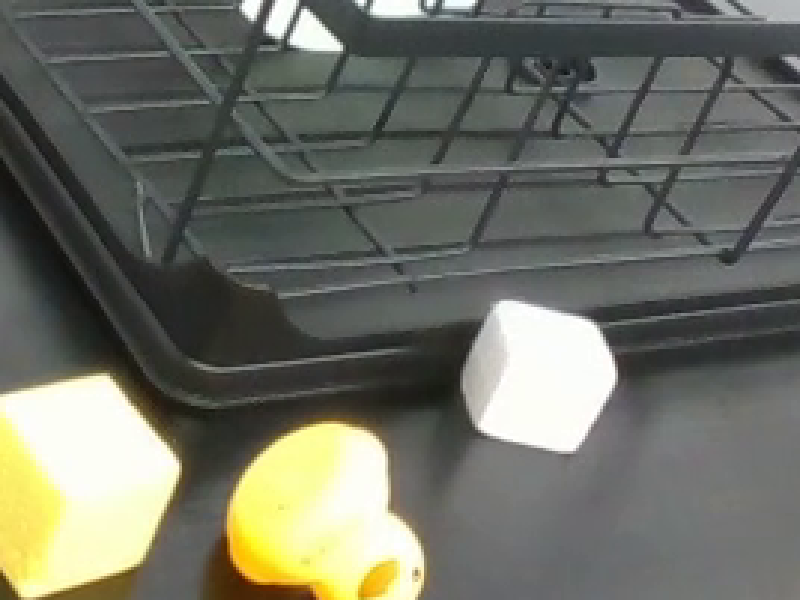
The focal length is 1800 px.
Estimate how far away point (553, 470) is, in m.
0.553
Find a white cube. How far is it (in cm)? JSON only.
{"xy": [535, 377], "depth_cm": 54.7}
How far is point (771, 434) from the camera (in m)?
0.612
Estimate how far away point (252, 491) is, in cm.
46.0
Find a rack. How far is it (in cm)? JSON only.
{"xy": [714, 159], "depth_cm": 69.6}
